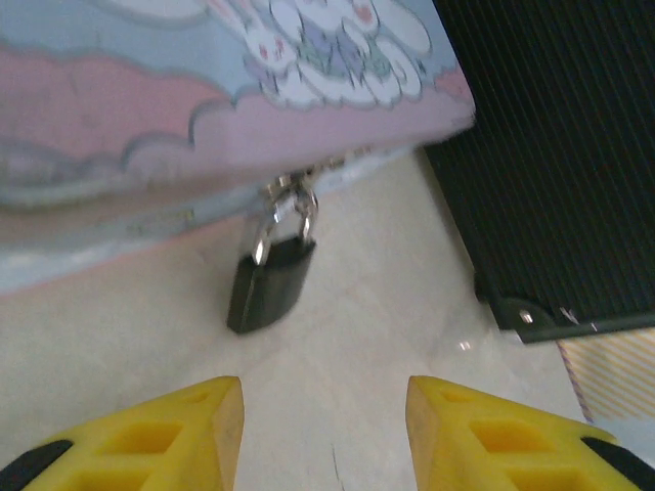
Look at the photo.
Q: Would the part of the black case at pixel <549, 183> be in the half of this photo touching the neighbouring image if the neighbour went on the right?
(A) yes
(B) no
A: (A)
Q: To get rid of the part of the black case at pixel <549, 183> with a single half-width crop, which side should I cut away, left or right?
(A) left
(B) right
A: (B)
